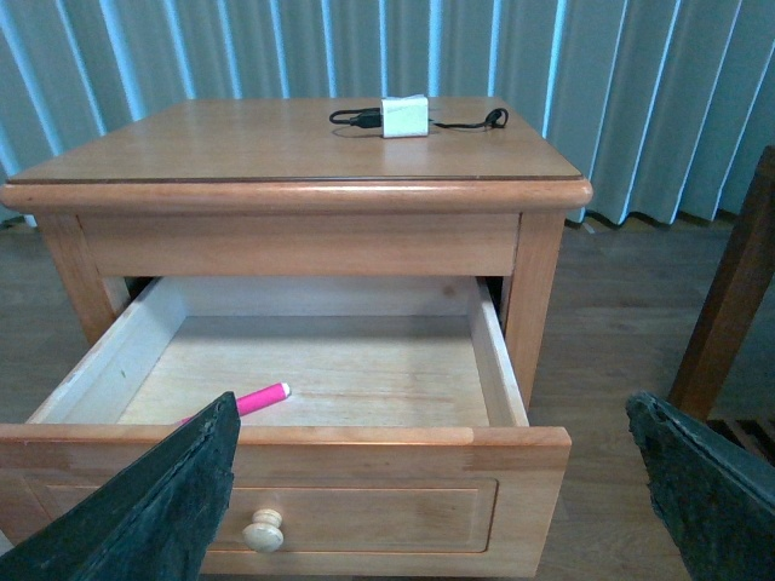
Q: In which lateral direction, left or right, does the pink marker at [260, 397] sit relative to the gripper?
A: Left.
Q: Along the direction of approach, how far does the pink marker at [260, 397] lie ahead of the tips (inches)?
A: 10.0 in.
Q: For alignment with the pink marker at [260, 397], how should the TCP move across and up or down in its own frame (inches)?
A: Left by 4.9 in; down by 8.9 in.
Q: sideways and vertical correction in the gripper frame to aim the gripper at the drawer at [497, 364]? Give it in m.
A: Right by 0.077 m; down by 0.167 m.
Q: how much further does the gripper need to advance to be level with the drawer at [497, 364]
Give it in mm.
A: 226 mm.
